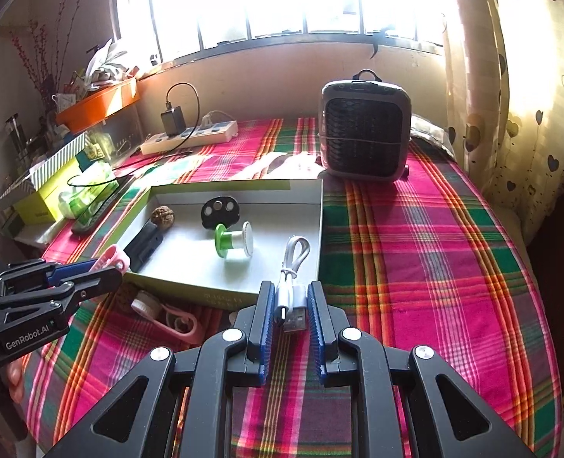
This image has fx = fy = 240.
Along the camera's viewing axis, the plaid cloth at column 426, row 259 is 8.0 inches out.
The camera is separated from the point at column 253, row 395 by 5.5 inches.
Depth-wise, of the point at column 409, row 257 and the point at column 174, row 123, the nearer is the point at column 409, row 257.
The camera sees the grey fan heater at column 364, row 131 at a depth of 10.1 inches.
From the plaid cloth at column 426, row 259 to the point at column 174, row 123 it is 21.8 inches.
